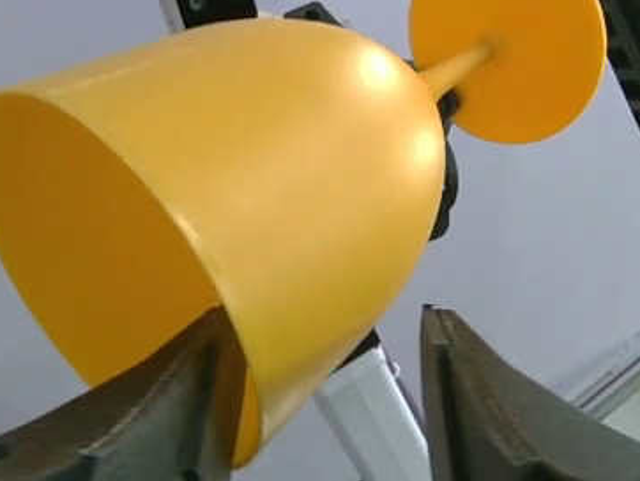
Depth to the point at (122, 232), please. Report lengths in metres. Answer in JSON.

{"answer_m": 0.174}

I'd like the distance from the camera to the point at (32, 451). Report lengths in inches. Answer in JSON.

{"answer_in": 3.0}

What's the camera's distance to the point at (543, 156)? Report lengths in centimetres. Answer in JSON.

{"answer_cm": 85.1}

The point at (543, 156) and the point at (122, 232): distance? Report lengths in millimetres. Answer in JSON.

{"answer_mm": 760}

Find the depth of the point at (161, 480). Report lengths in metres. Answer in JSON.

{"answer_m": 0.089}

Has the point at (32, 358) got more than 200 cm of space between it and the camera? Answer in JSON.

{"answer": false}

